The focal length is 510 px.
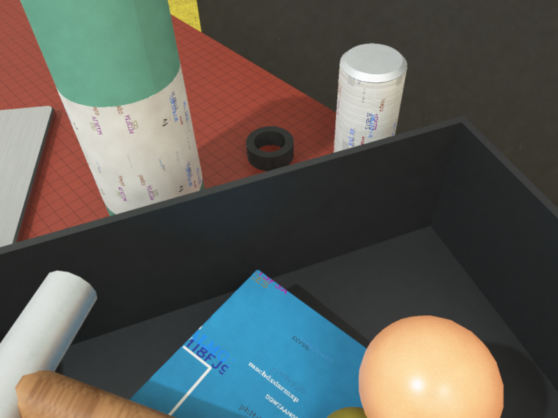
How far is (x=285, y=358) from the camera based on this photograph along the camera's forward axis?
31.9 cm

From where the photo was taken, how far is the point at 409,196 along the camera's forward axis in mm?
415

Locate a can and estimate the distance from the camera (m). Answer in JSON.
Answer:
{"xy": [368, 95], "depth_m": 0.401}

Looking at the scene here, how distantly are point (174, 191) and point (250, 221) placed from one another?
0.08 m

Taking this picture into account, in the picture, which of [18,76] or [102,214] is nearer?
[102,214]

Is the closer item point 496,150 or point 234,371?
point 234,371

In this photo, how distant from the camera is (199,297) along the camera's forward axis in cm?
40.7

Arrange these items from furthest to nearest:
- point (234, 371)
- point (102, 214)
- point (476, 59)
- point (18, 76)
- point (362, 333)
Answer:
1. point (476, 59)
2. point (18, 76)
3. point (102, 214)
4. point (362, 333)
5. point (234, 371)

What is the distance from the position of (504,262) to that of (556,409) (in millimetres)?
103

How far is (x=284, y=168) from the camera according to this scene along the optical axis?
1.130ft

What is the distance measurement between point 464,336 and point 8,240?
0.39m

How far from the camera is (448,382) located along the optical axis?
21.7 centimetres

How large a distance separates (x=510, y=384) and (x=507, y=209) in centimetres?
12.4

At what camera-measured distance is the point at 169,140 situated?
0.38 meters

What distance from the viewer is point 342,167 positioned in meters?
0.36

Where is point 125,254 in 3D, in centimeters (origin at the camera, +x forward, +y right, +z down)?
(34.2, -10.2, 3.1)

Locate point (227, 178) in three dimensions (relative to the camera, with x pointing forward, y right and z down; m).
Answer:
(0.511, -0.052, -0.030)

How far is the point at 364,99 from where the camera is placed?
405 millimetres
